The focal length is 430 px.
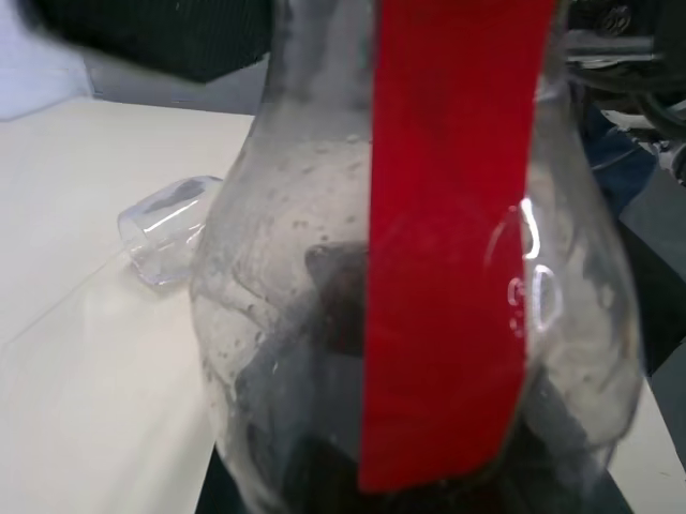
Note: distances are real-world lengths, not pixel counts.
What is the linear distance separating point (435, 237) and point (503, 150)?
22 mm

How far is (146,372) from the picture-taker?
251mm

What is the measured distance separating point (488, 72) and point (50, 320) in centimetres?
31.6

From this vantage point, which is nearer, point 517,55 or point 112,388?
point 517,55

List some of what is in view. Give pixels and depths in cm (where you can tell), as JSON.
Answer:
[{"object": "clear glass vessel", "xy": [162, 229]}, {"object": "drink", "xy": [323, 471], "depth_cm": 7.1}]

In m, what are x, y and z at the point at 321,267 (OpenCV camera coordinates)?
(-0.006, 0.002, 0.112)

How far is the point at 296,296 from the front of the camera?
0.348 feet

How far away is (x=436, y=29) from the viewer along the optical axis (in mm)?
73

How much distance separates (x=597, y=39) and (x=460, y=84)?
0.284 ft

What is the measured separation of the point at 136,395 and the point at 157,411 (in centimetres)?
1.8

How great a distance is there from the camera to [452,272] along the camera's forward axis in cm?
7.4

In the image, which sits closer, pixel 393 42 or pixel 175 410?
pixel 393 42

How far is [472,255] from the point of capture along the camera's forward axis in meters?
0.075

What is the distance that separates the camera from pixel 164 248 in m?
0.310

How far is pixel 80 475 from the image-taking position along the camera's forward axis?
201 mm

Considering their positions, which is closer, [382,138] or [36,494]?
[382,138]

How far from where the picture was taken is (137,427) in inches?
8.73

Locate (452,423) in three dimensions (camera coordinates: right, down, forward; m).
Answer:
(0.018, 0.027, 0.071)
